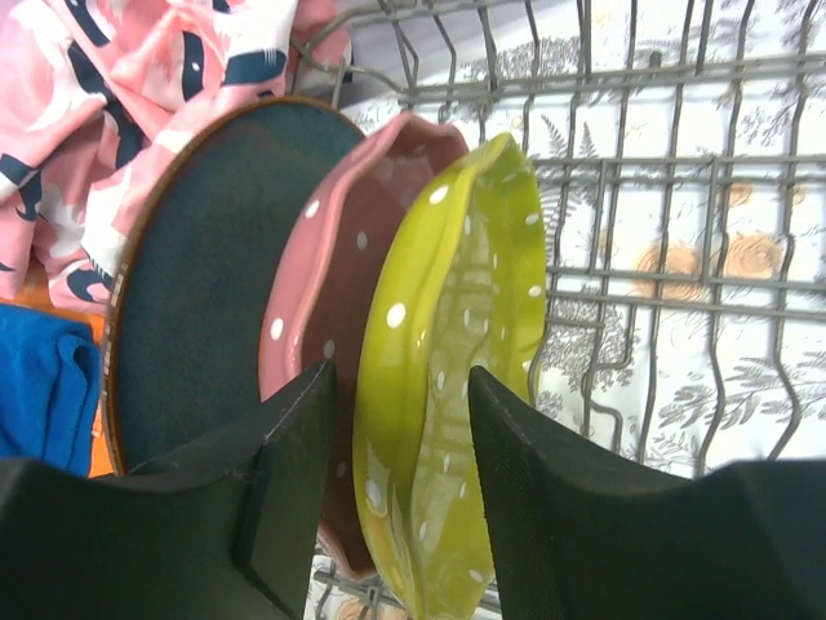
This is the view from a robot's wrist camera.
Tell me the gap between the fingertips and the lime green dotted plate at (414,381).

approx. 17 millimetres

You're trying to reach the dish rack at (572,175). Move left or right?

right

To get my fingers lined up with the pink dotted plate at (345,229), which way and how far do I move sideways?

16 millimetres to the left

